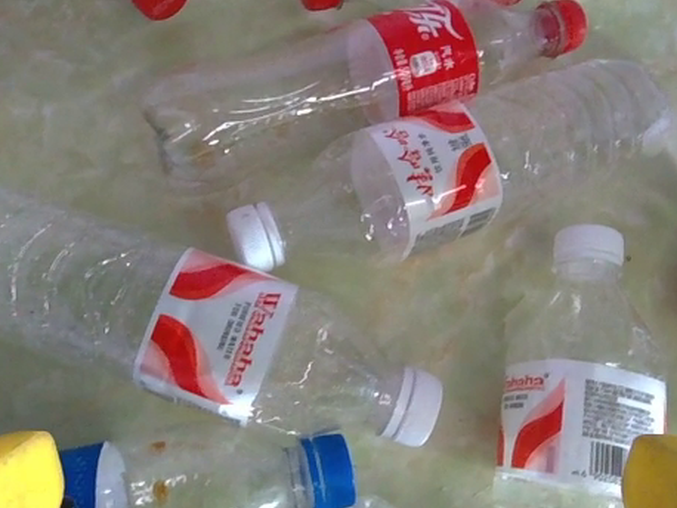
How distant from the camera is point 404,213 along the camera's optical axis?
0.821 feet

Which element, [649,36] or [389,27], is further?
[649,36]

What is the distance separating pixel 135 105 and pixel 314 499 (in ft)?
0.731

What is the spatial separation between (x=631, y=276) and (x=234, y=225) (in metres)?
0.222

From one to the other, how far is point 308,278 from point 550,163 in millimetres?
132

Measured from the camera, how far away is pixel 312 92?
0.283 m

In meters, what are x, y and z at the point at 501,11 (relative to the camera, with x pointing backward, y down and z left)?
(-0.308, -0.130, -0.087)

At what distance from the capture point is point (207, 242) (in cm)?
29.8

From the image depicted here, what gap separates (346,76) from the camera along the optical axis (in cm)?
28.2

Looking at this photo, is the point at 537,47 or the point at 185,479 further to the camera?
the point at 537,47

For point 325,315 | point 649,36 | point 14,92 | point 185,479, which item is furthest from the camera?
point 649,36

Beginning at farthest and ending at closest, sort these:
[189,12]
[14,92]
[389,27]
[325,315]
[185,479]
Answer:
[189,12] > [14,92] > [389,27] > [325,315] > [185,479]

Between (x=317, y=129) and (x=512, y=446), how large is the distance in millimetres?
177

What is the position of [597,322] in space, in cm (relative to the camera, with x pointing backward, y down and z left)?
(-26.4, 3.1, -11.8)

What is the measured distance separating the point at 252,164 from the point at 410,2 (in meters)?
0.142

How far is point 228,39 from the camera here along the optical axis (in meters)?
0.336

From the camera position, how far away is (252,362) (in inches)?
8.74

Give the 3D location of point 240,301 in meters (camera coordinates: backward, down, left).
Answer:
(-0.229, 0.019, 0.039)

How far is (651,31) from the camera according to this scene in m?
0.380

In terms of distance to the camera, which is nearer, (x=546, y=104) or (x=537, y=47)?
(x=546, y=104)

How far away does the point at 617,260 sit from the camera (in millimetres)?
279

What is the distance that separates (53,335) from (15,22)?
0.670 ft

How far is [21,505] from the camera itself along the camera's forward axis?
0.086m
